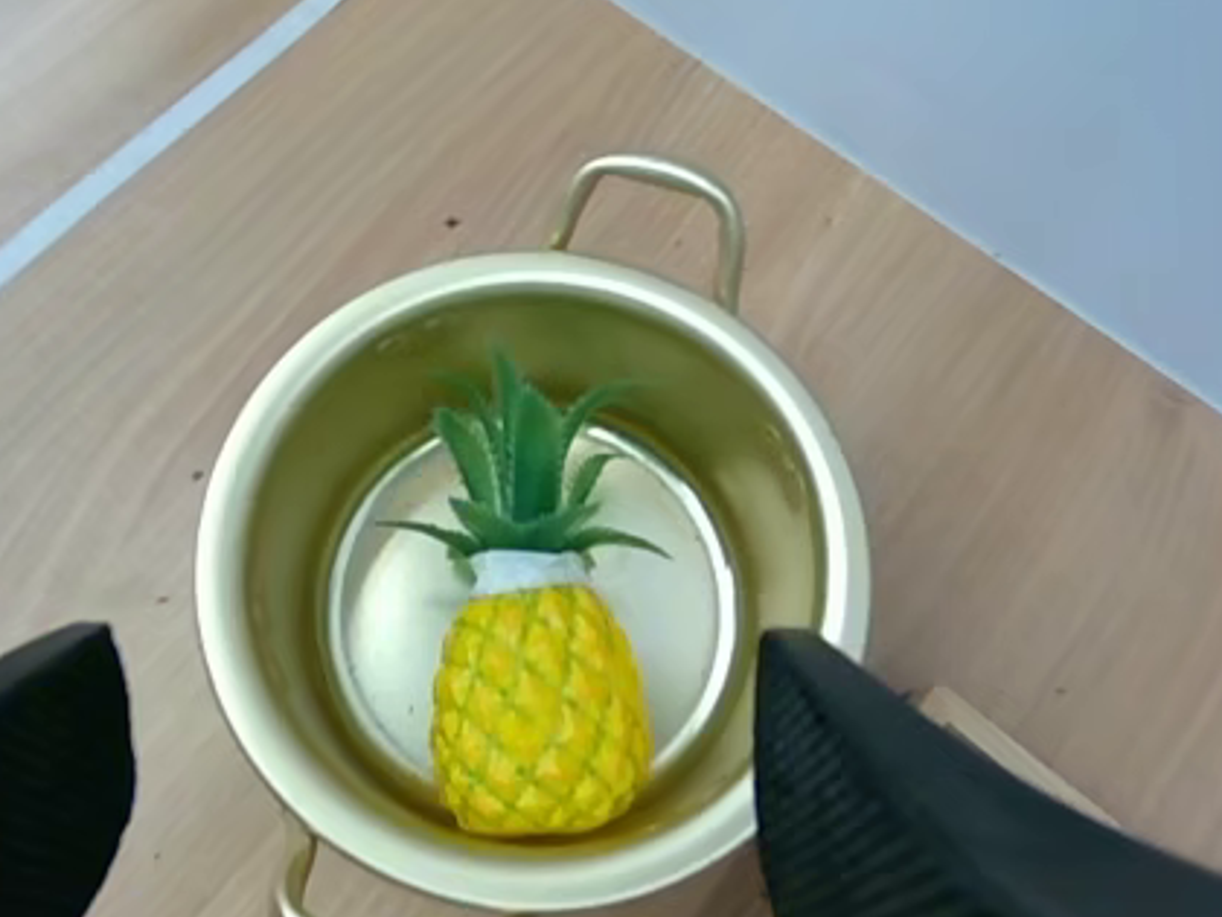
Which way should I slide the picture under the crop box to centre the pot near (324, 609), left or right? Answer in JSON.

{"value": "right"}

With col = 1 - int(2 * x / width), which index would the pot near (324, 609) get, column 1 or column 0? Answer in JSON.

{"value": "column 1"}

